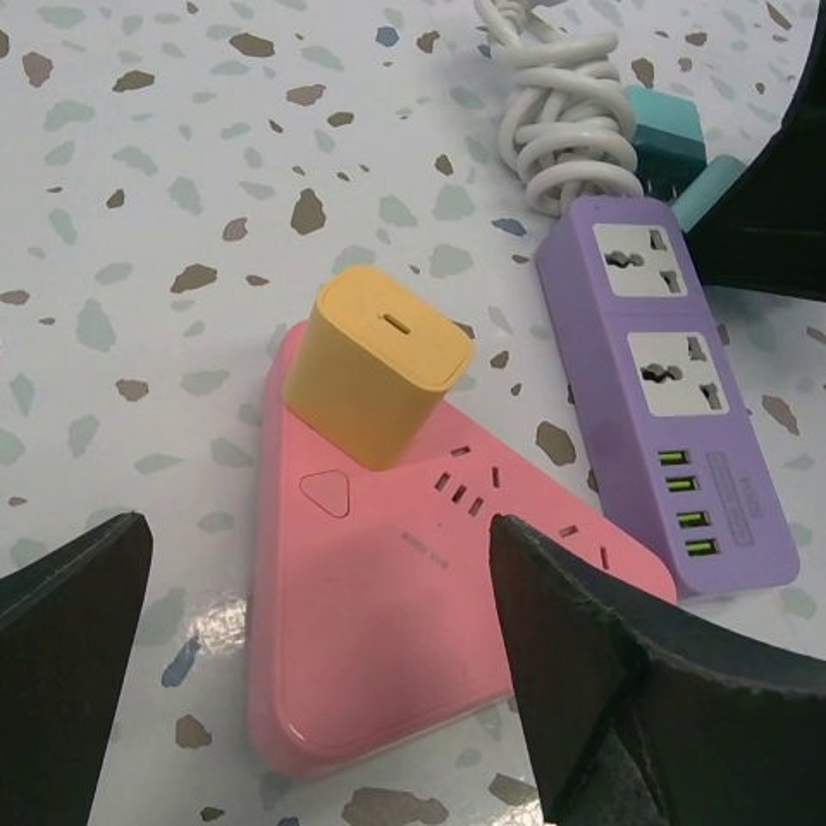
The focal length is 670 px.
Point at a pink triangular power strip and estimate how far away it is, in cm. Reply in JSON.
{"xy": [413, 585], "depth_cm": 18.2}
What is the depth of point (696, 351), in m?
0.251
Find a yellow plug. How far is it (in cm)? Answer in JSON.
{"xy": [379, 365], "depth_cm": 17.1}
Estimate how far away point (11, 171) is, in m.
0.261
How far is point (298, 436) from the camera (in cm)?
19.5
